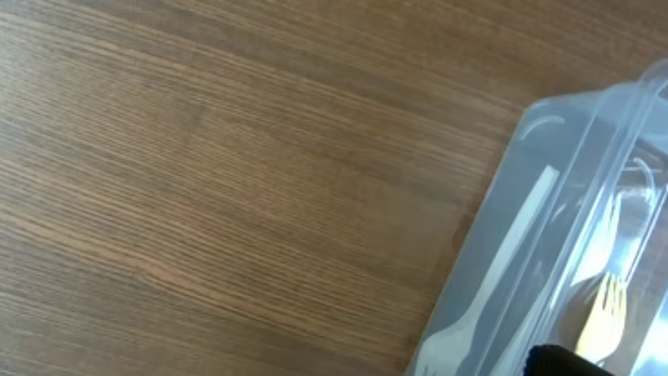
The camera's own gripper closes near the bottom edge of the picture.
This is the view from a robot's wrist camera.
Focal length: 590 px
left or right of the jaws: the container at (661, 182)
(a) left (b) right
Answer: (b)
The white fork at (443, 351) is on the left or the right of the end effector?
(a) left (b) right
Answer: (b)
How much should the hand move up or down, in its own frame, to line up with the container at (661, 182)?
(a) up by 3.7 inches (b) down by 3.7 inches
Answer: (b)
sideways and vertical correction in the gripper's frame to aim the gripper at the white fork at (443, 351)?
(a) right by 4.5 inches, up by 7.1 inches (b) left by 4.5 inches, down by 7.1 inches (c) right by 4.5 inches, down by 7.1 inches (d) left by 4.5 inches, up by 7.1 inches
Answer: (c)
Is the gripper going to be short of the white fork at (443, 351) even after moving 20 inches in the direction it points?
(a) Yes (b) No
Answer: (b)
